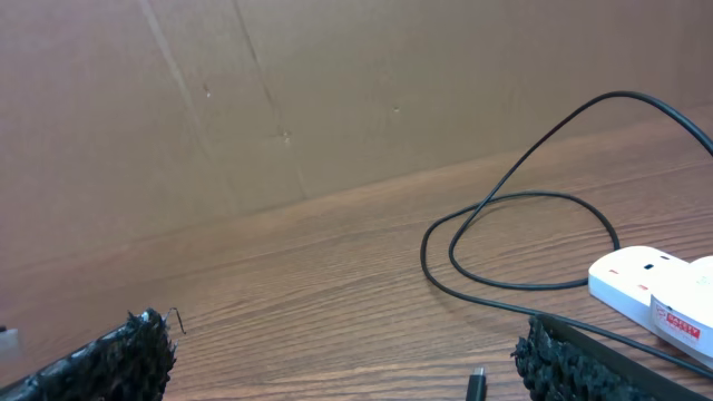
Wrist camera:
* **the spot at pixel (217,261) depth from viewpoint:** 54.6 centimeters.
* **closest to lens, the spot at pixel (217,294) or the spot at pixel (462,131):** The spot at pixel (217,294).
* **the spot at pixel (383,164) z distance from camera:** 62.4 centimeters.
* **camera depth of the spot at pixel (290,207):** 64.8 centimeters.
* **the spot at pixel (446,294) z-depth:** 35.2 centimeters.
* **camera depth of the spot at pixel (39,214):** 71.9 centimeters.
